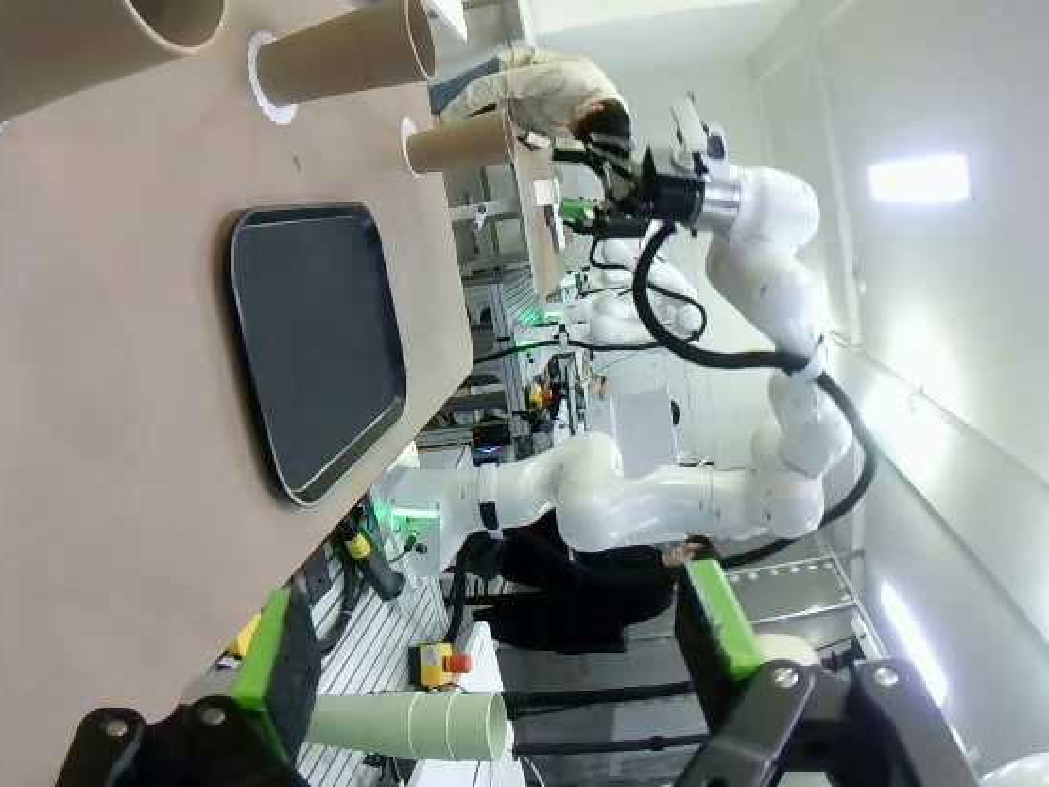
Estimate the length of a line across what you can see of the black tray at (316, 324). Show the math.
Physical size ≈ 26.2 cm
Opposite edges: (292, 206), (344, 472)
Apparent size = sqrt((344 - 292)^2 + (472 - 206)^2) = 271 px
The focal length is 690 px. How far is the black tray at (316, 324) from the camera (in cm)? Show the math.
Depth = focal length * physical size / apparent size = 690 * 26.2 / 271 = 66.7 cm
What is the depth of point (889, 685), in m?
0.081
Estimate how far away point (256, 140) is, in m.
0.578
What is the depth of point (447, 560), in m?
1.139
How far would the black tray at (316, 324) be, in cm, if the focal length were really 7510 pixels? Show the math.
Depth = focal length * physical size / apparent size = 7510 * 26.2 / 271 = 726.1 cm
